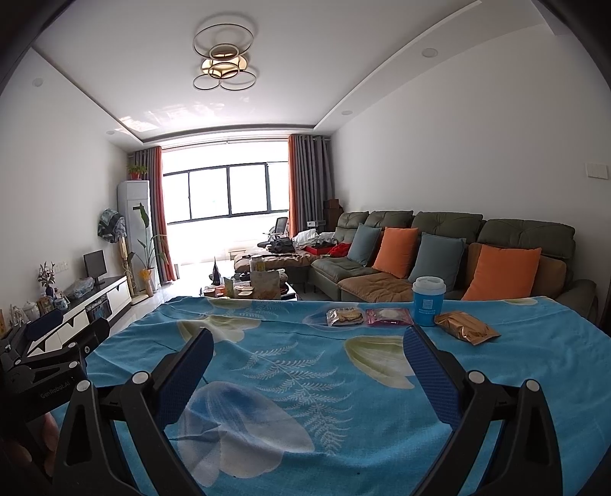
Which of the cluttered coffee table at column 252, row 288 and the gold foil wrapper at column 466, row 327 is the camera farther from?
cluttered coffee table
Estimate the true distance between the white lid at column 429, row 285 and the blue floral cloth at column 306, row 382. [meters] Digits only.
0.245
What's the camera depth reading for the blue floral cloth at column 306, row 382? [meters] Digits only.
0.253
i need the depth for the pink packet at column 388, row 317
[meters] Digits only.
0.393
